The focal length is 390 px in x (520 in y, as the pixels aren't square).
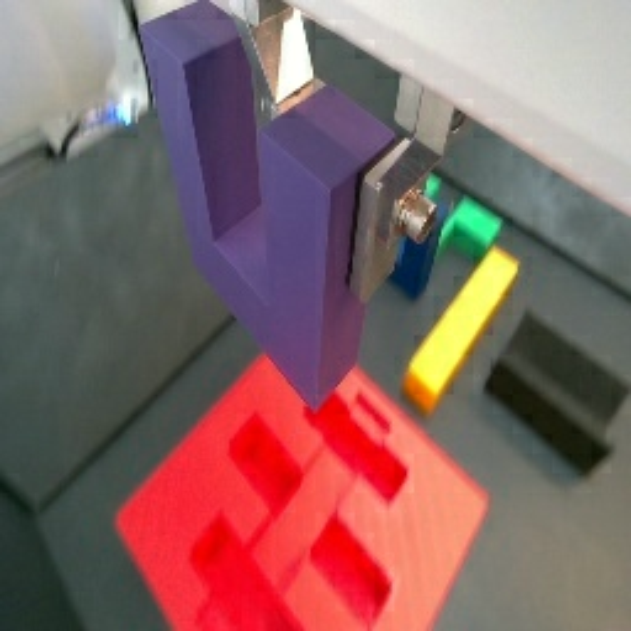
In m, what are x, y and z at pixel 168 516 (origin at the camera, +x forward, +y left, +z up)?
(0.327, 0.118, -0.126)

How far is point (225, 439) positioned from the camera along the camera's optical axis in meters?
0.36

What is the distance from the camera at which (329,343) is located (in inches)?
6.02

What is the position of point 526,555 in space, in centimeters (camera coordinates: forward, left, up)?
(36.3, -20.7, -16.9)

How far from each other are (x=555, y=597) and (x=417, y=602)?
15.0cm

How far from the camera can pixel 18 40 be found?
2.116 feet

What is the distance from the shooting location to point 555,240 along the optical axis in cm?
55.4

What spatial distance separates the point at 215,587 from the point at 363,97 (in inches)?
21.46

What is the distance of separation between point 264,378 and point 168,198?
0.20 meters

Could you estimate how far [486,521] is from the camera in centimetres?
37.8

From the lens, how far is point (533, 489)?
0.39m

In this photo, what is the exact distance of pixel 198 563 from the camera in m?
0.32

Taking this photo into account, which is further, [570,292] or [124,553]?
[570,292]

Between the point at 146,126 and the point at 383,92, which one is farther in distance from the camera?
the point at 383,92

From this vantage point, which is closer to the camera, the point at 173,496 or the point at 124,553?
the point at 173,496

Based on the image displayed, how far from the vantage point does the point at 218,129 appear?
160 millimetres

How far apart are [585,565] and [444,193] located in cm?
42.1

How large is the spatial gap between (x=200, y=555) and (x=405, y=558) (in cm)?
17.1

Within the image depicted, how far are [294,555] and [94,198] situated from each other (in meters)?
0.33

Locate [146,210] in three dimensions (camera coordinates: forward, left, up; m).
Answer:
(0.431, 0.181, 0.091)

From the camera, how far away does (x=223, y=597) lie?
314 millimetres

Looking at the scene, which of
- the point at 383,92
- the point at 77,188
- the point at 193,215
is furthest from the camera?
the point at 383,92

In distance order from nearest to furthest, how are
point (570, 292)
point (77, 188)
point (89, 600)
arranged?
point (89, 600) < point (77, 188) < point (570, 292)
